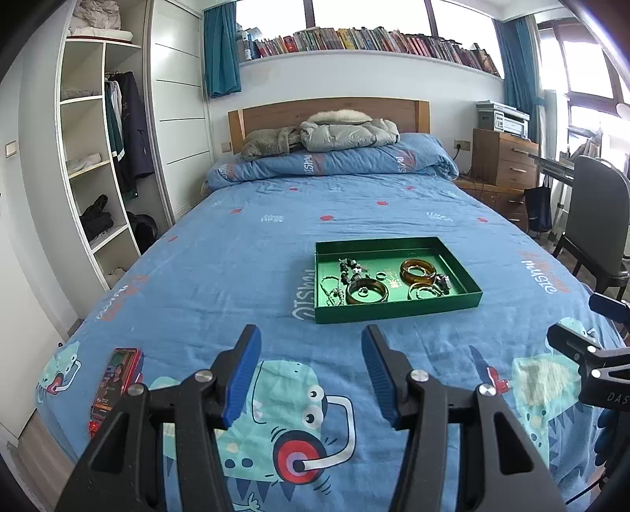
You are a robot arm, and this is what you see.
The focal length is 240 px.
- Give an estimate of the distance between the spot at 395,295 and the spot at 459,405. Use millimetres.
- 364mm
- What's the as-the-crow-flies distance from the spot at 381,173 to the spot at 365,251? Use millimetres.
- 949mm
- Give me the depth of the spot at 365,251. Use millimetres.
- 547mm
- what is distance of the spot at 131,251 to the camera
Use millimetres.
- 1098mm
